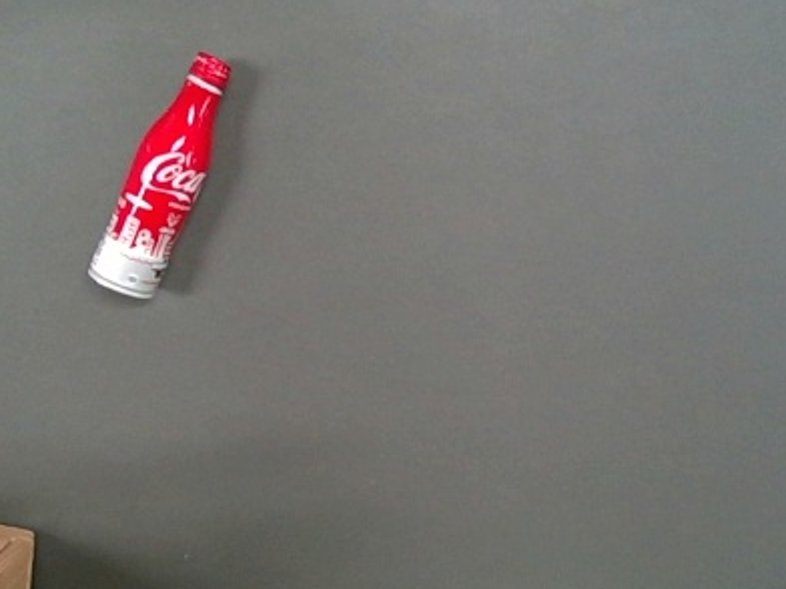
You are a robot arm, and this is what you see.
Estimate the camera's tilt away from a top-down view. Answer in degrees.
10

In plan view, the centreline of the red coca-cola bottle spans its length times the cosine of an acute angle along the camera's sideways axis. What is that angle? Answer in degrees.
63

